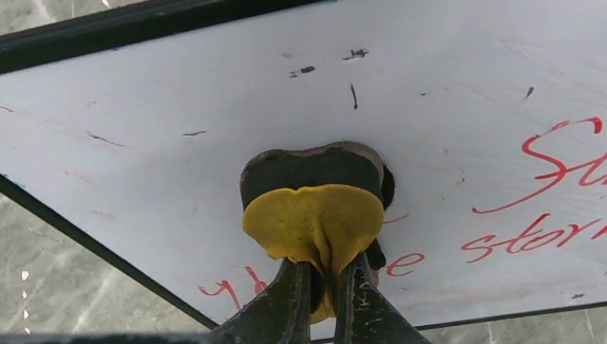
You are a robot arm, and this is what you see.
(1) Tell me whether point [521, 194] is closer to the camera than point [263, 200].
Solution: no
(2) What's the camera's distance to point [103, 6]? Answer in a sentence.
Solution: It's 29.6 centimetres away.
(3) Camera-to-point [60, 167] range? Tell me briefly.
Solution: Somewhere near 13.6 centimetres.
